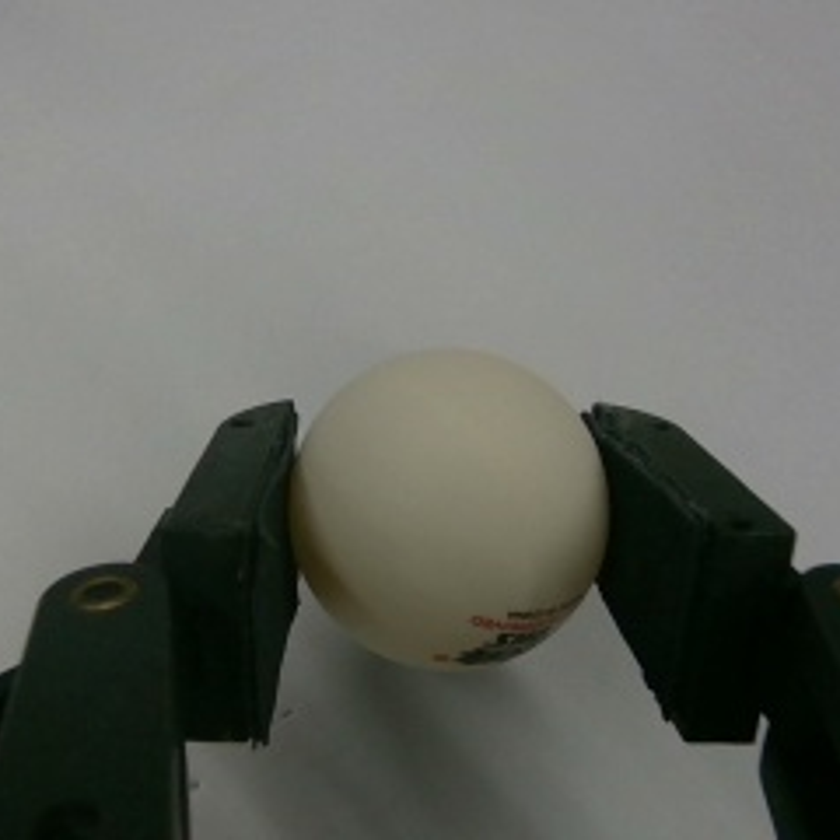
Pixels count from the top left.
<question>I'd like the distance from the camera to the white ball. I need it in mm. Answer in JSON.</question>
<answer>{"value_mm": 74}</answer>
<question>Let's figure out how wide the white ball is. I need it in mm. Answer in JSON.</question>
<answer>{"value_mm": 35}</answer>
